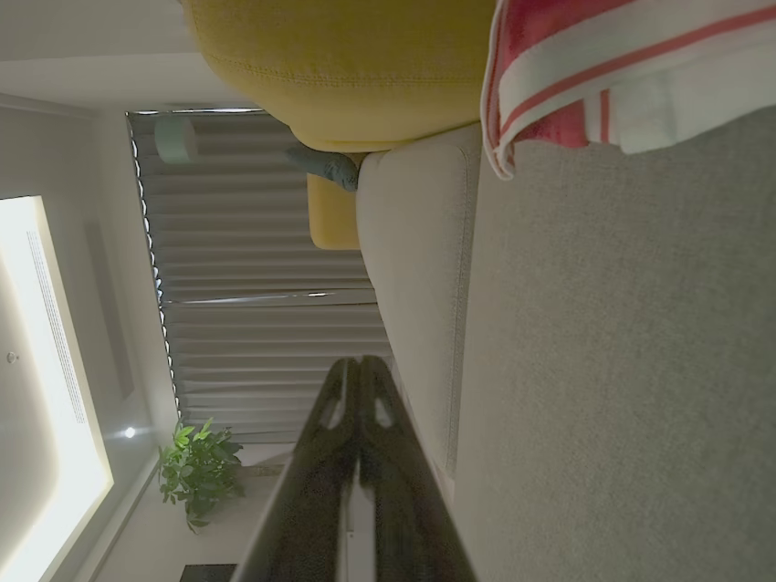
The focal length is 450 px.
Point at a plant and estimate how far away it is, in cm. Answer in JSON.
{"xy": [202, 464], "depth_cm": 353.1}
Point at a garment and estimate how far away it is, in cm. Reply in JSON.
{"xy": [640, 56], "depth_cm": 13.4}
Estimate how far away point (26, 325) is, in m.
2.90
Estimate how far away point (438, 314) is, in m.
0.68
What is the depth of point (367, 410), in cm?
8.5
